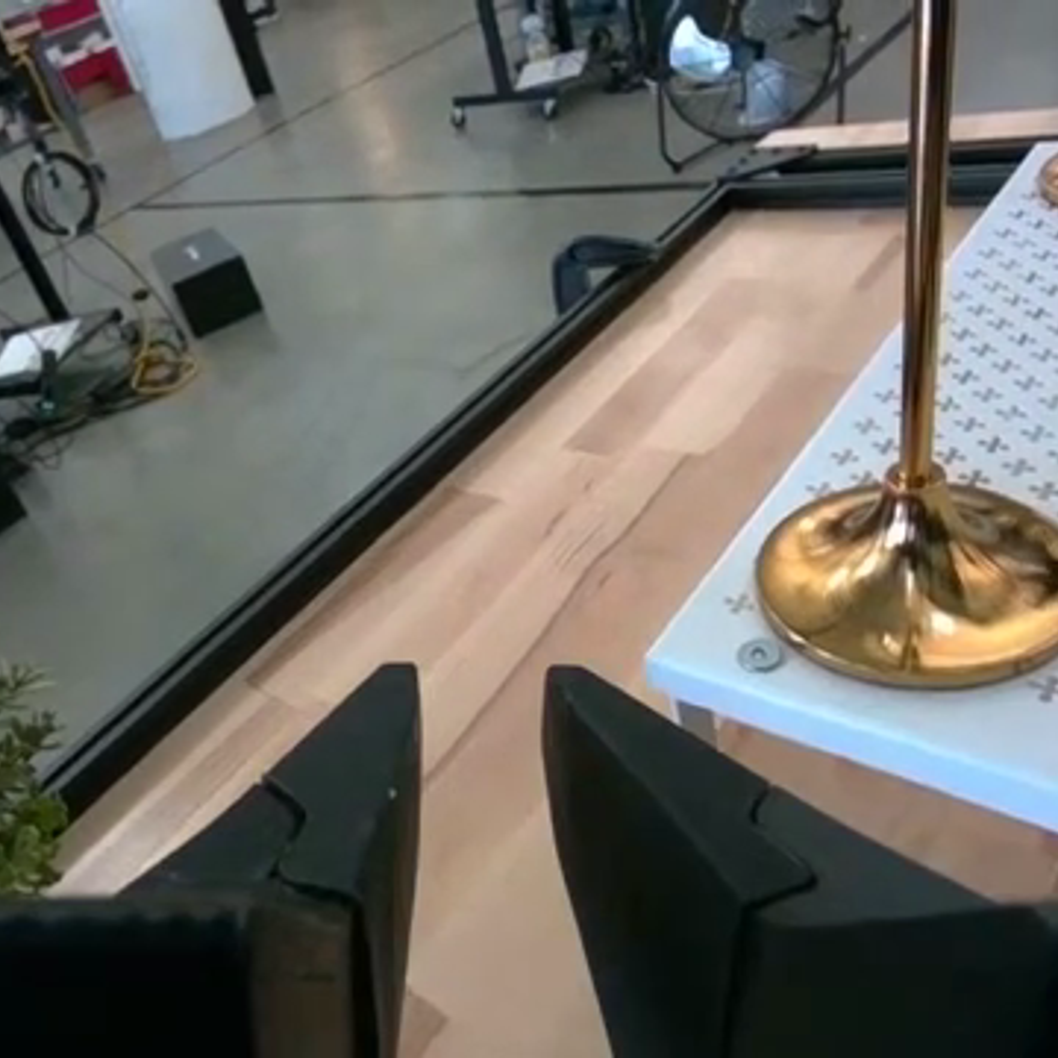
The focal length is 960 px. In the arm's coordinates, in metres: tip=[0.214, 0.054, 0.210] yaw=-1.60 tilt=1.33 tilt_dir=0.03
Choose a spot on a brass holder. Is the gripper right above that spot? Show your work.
Brass holder: at (918, 574)
Going straight down, the gripper lands: below the picture
Offset right in the picture ≈ 0.090 m
Offset up in the picture ≈ 0.085 m
Picture right, in the arm's axes = (cos(yaw), sin(yaw)) = (cos(-1.60), sin(-1.60)) = (-0.029, -1.000)
Picture up, in the arm's axes = (-sin(yaw), cos(yaw)) = (1.000, -0.029)
Move = offset right × picture right + offset up × picture up = 0.090 × (-0.029, -1.000) + 0.085 × (1.000, -0.029) = (0.082, -0.092) m
New position = tip + move = (0.214, 0.054) + (0.082, -0.092) = (0.296, -0.038) m
Length of the move = √(0.082² + (-0.092)²) = 0.123 m
Lined up (within 0.02 m)? 0.123 ≥ 0.02, so no
